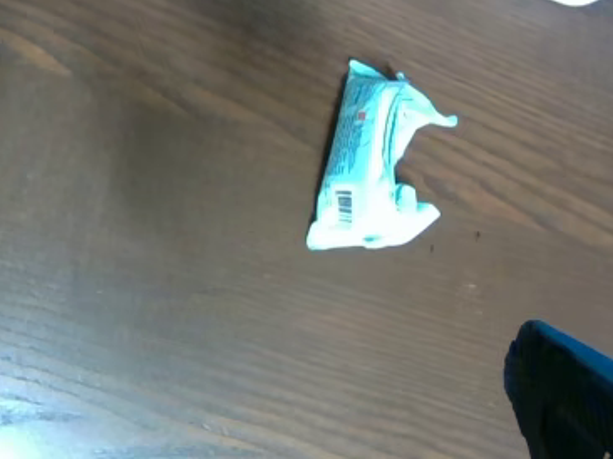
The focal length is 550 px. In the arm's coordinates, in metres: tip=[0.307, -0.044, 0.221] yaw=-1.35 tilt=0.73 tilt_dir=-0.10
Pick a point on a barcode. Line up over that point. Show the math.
Barcode: at (344, 196)
Where the gripper would land: (134, 304)
Error right in the picture ≈ 0.122 m
Error up in the picture ≈ 0.065 m
Picture right, in the arm's axes = (cos(yaw), sin(yaw)) = (cos(-1.35), sin(-1.35)) = (0.219, -0.976)
Picture up, in the arm's axes = (-sin(yaw), cos(yaw)) = (0.976, 0.219)
Move = error right × picture right + error up × picture up = 0.122 × (0.219, -0.976) + 0.065 × (0.976, 0.219) = (0.090, -0.105) m
Target = tip + move = (0.307, -0.044) + (0.090, -0.105) = (0.397, -0.149) m
Distance to move = √(0.090² + (-0.105)²) = 0.138 m
Already lined up (within 0.02 m)? 0.138 ≥ 0.02, so no
